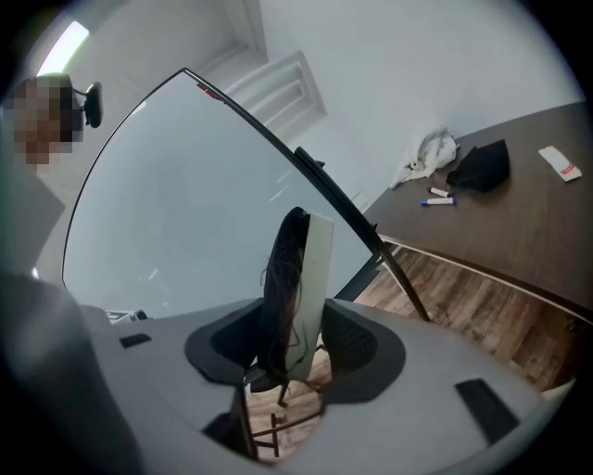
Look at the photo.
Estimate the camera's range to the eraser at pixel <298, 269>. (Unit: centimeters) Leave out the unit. 8.2
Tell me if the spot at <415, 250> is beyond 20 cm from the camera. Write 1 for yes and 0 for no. 1
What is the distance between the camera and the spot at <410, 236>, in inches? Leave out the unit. 14.9
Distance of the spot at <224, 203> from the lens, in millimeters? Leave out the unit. 285
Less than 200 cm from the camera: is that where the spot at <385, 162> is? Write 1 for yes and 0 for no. 1
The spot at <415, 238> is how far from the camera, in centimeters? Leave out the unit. 35.4
